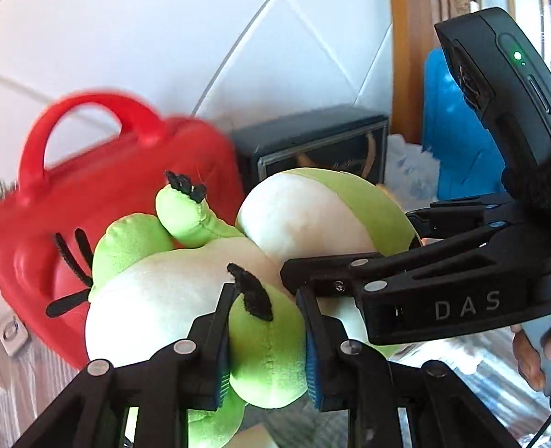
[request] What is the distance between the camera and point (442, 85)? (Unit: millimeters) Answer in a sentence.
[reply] The photo places point (442, 85) at a depth of 376 mm.
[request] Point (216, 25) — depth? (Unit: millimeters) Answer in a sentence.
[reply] Looking through the camera, point (216, 25) is about 421 mm away.
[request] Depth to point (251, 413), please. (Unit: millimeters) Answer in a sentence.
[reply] Point (251, 413) lies at roughly 261 mm from the camera.
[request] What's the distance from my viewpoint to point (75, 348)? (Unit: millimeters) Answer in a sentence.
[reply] From the look of it, point (75, 348) is 234 mm from the camera.
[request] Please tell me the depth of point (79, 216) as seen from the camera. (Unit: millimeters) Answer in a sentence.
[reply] Point (79, 216) appears at a camera distance of 207 mm.
